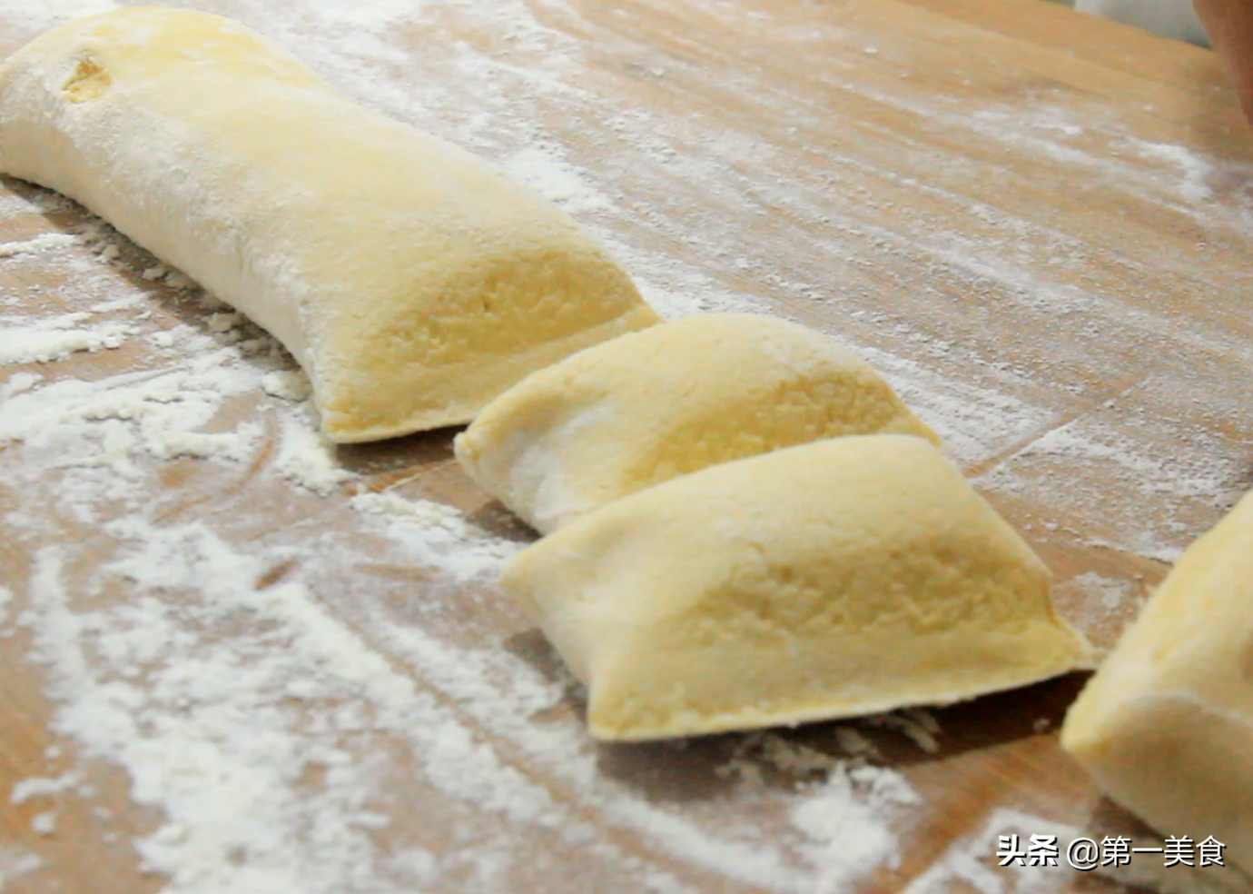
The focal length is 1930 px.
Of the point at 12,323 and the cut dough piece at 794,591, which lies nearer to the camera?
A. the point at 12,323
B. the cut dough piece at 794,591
B. the cut dough piece at 794,591
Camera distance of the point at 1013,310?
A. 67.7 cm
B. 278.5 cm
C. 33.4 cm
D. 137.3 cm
C. 33.4 cm
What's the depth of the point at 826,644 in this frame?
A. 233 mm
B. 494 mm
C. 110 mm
A. 233 mm
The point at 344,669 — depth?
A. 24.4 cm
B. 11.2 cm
A. 24.4 cm
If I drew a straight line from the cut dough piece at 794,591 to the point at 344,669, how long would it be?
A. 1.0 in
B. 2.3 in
B. 2.3 in
